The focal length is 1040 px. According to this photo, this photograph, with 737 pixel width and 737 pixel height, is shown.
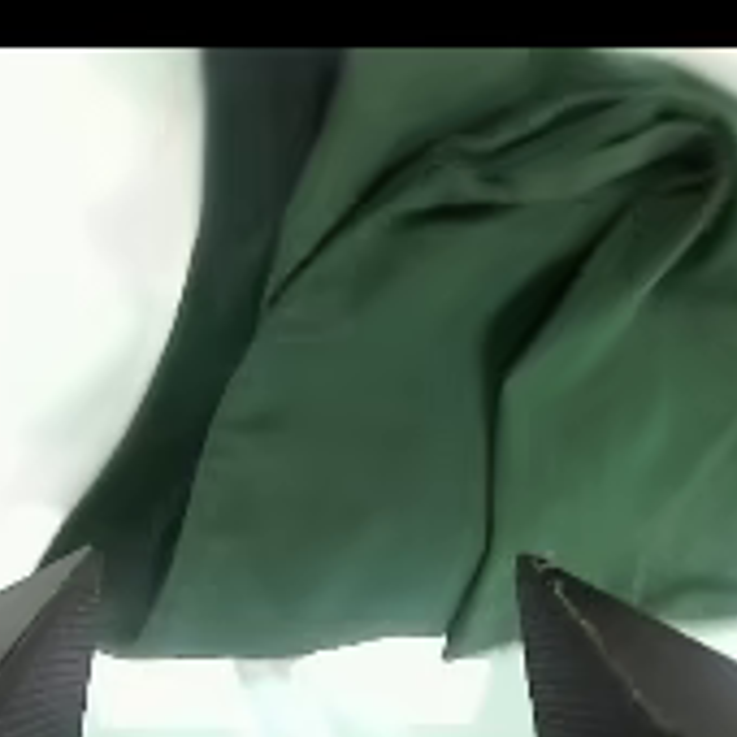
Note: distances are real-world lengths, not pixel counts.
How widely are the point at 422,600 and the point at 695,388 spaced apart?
0.116 m

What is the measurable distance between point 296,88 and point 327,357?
0.228 feet

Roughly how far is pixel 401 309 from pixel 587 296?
6.3 centimetres

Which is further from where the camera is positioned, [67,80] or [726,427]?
[726,427]

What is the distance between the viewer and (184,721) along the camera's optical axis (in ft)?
0.980

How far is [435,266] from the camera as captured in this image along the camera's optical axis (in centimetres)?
27.9

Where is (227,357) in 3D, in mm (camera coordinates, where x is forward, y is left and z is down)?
(259, 35, -3)

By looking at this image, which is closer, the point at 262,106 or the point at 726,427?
the point at 262,106

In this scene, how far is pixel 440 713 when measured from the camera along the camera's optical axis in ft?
1.162

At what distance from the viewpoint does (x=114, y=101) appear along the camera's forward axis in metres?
0.221

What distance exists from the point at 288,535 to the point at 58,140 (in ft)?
0.413

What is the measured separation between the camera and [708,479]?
14.79 inches

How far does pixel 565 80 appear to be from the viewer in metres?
0.274

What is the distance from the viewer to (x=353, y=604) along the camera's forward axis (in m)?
0.313

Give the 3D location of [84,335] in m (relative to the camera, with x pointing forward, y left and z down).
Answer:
(0.238, 0.065, -0.008)

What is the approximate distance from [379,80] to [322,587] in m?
0.145

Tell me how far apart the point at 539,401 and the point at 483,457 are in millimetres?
24

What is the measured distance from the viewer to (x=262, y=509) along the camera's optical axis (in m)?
0.282

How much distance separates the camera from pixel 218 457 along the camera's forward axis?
0.268 m

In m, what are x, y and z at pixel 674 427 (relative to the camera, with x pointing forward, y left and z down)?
(0.355, -0.103, 0.020)
